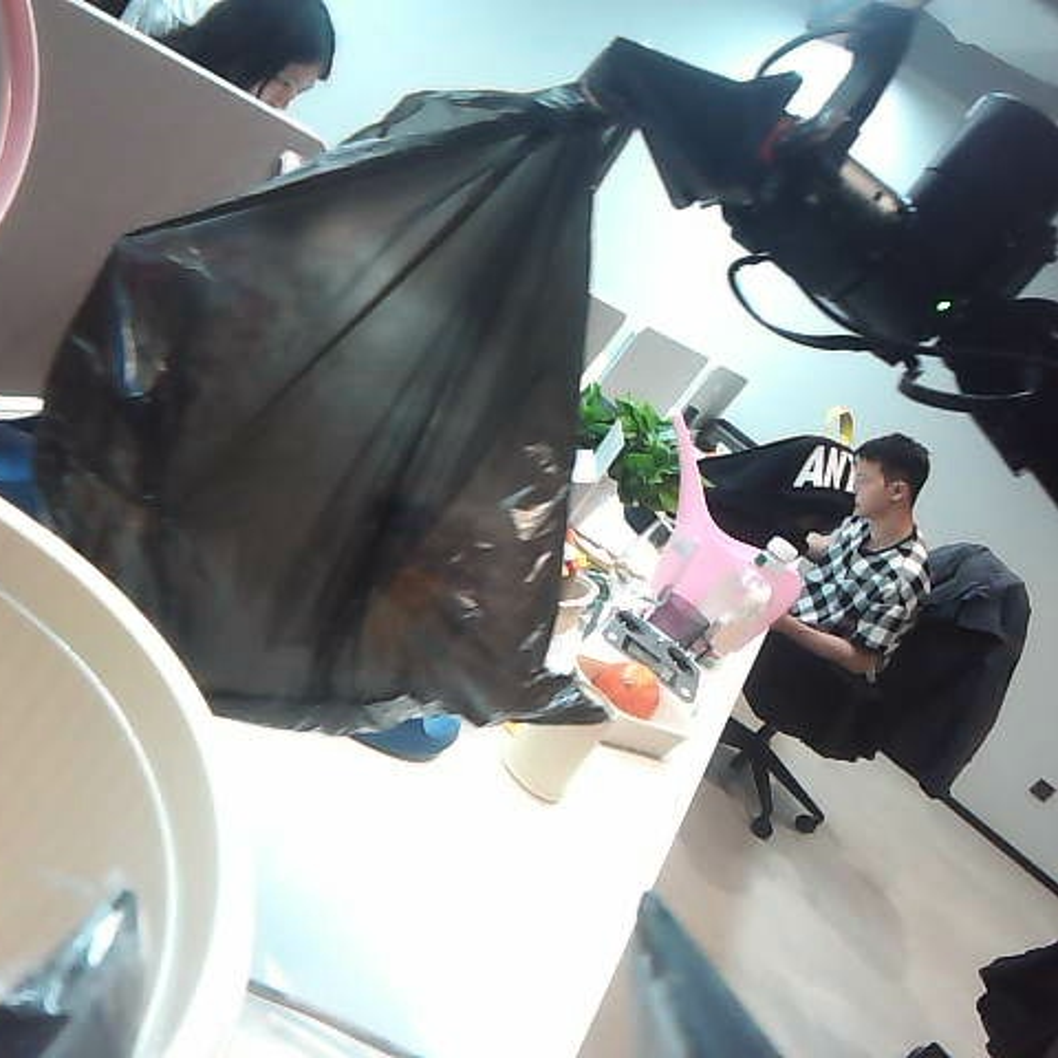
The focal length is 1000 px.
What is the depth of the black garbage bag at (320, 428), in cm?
46.9
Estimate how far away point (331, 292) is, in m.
0.445
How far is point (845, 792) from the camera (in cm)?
392.9
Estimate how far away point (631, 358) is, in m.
2.624
